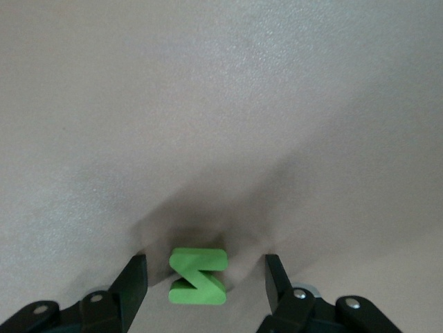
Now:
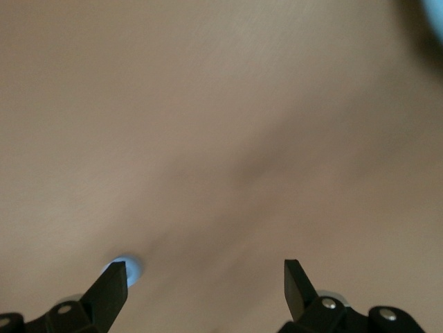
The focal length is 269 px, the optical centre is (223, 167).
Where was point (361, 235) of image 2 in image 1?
out of view
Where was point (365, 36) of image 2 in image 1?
out of view
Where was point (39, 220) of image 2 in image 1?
out of view
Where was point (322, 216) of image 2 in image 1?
out of view
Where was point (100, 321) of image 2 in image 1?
on the gripper
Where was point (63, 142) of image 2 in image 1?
[100, 256]
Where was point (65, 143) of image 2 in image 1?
[103, 257]
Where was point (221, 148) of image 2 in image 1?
[350, 276]
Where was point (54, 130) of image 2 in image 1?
[87, 236]
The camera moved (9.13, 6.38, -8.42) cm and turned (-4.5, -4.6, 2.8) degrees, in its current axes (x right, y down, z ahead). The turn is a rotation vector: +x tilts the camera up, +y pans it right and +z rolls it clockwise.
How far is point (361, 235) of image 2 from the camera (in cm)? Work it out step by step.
Match in image 1: out of view, so can't triangulate
Depth ≈ 24.8 cm
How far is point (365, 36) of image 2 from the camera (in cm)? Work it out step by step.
Match in image 1: out of view, so can't triangulate
Depth ≈ 21.2 cm
